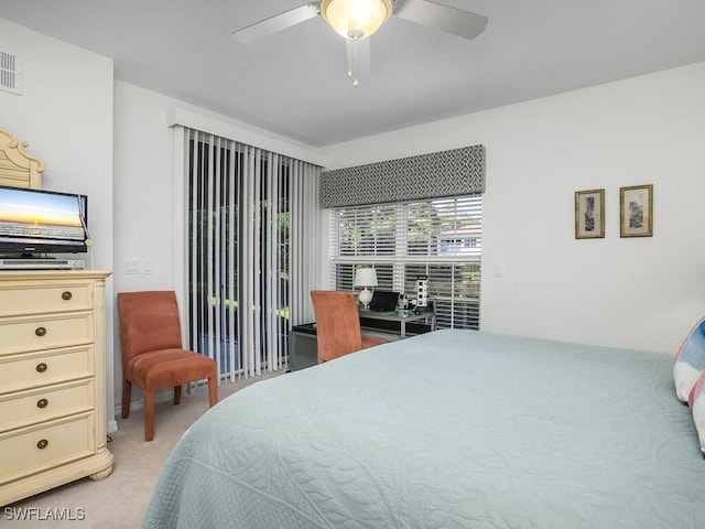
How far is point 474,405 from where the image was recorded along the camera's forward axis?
3.93ft

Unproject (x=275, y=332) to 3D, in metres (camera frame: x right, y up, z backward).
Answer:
(-0.81, -0.72, -4.18)

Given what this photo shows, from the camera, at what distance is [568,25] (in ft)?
7.39

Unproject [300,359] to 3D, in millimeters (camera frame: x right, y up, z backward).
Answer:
(-545, -993, -4105)

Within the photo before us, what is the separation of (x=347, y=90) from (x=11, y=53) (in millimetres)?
2158

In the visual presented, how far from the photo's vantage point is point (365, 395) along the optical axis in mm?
1267

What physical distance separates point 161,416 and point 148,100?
250cm

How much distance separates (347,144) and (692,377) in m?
3.89

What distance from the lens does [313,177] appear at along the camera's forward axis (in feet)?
15.4

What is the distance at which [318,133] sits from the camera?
426 centimetres

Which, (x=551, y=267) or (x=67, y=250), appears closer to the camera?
(x=67, y=250)

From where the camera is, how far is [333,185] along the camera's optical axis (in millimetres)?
4523

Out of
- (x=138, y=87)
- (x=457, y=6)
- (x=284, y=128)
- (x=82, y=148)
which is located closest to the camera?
(x=457, y=6)

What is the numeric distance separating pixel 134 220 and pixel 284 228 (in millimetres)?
1530

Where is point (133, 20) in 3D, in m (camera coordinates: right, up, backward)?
(-1.25, 1.40, -2.26)

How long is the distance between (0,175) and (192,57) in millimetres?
1344

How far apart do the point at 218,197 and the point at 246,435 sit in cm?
294

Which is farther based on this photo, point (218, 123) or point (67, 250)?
point (218, 123)

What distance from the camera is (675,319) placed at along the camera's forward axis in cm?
274

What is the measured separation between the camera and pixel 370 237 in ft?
14.5

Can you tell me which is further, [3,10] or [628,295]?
[628,295]

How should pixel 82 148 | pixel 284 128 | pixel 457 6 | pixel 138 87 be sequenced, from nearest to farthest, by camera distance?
pixel 457 6 < pixel 82 148 < pixel 138 87 < pixel 284 128

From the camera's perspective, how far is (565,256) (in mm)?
3166
